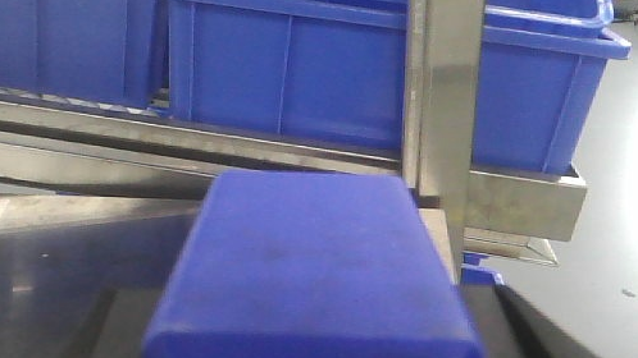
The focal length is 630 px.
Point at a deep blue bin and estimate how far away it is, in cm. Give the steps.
Pixel: (314, 354)
Opposite edges: (149, 328), (473, 328)
Apparent size = 473 − 149 = 324 px
Actual size ≈ 3.9 cm
Distance = focal length × actual size ÷ apparent size = 630 × 3.9 ÷ 324 = 7.6 cm
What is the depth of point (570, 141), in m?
0.66
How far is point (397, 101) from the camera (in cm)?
66.3
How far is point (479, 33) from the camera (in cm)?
55.7
